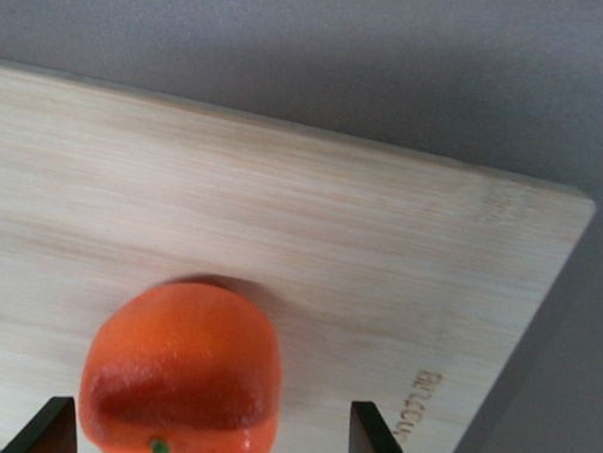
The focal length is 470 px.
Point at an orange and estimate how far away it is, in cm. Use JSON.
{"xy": [181, 385], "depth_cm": 14.5}
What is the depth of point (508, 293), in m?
0.175
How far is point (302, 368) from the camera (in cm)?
20.0
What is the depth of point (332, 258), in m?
0.176
